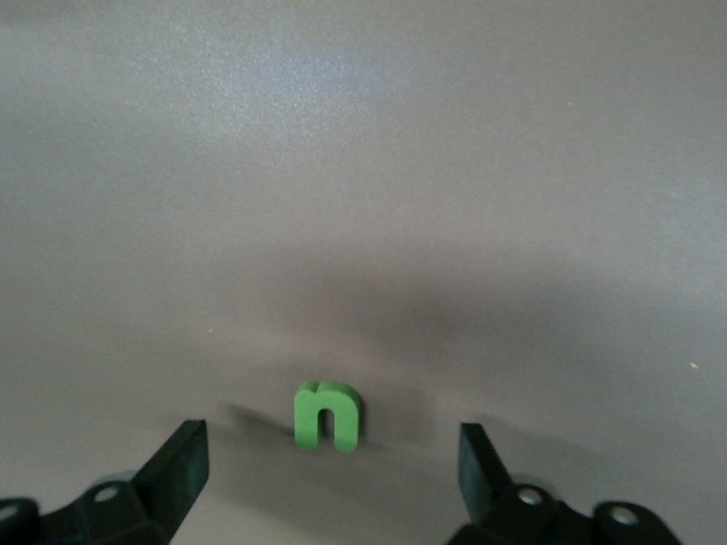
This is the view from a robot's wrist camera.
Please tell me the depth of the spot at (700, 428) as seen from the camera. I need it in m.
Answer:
0.160
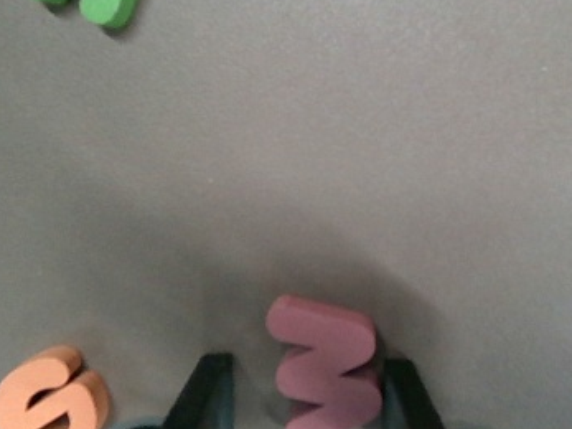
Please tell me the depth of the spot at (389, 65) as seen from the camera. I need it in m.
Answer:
0.142
